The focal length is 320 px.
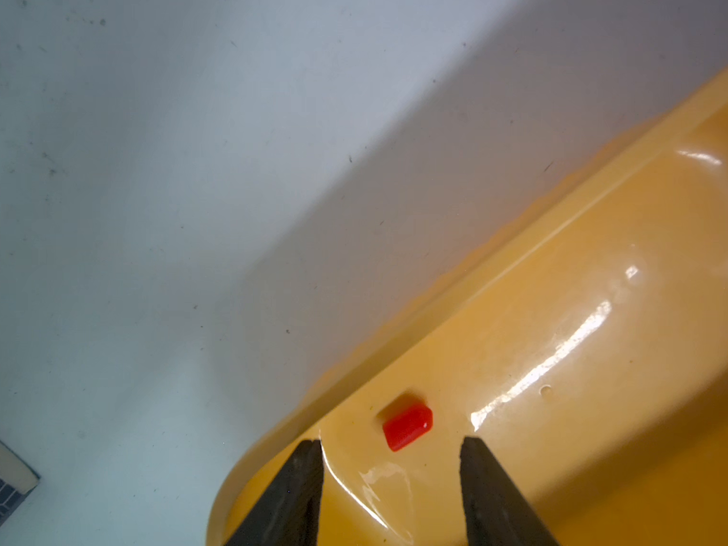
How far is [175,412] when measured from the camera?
0.170m

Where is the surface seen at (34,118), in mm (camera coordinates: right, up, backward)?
(-140, 62, -150)

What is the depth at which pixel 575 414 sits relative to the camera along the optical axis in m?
0.142

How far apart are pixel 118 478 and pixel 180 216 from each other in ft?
0.456

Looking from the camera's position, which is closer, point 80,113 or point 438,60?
point 438,60

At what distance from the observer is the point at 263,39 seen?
13.1 cm

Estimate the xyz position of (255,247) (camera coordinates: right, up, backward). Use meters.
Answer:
(-0.047, 0.011, -0.148)

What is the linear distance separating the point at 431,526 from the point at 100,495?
17.8 centimetres

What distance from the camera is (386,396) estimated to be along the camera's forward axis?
0.502 ft

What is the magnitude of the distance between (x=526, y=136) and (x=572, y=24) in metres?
0.040

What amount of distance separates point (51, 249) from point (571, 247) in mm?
233

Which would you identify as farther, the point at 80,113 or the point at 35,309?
the point at 35,309

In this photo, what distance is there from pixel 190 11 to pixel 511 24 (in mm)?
125

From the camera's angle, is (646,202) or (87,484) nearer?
(646,202)

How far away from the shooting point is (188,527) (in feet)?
0.604

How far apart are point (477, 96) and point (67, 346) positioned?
8.59 inches

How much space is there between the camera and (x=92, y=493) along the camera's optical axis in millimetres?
187

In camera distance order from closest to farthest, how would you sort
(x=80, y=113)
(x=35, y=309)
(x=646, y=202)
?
(x=646, y=202)
(x=80, y=113)
(x=35, y=309)

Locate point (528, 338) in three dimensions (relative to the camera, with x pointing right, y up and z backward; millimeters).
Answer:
(75, -28, -139)

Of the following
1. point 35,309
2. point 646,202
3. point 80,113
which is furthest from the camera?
point 35,309

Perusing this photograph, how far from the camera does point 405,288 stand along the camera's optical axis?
14.3cm

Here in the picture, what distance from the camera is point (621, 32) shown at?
112 mm

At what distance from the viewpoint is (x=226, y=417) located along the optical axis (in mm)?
168
